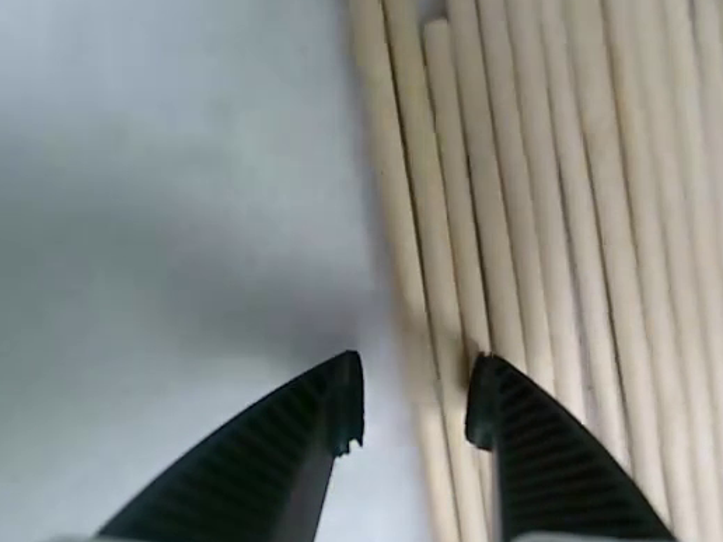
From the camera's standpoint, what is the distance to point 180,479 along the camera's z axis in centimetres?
9.4

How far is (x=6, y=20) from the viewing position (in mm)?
117

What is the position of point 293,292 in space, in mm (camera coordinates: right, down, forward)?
(-14, 4, 128)

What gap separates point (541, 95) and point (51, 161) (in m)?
0.095

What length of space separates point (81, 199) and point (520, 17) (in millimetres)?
92

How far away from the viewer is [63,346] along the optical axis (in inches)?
4.93

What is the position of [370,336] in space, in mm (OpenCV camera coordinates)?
(2, 14, 131)

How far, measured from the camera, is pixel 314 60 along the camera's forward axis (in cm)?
12.3

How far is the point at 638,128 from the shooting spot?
128 mm

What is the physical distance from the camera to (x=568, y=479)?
9.2 centimetres

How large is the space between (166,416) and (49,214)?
4.5 cm

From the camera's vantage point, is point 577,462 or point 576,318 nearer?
point 577,462

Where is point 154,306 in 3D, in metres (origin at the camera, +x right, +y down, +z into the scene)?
(-0.040, 0.007, 0.126)

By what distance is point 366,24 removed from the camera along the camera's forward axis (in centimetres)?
12.2

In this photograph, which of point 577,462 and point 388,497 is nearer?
point 577,462

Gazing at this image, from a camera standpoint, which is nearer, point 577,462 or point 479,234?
point 577,462

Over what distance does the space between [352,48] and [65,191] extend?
0.061m

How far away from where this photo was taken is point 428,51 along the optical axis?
0.124m

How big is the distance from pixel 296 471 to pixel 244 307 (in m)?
0.041

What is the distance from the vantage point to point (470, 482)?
13.7cm

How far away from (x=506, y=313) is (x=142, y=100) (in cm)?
8.3
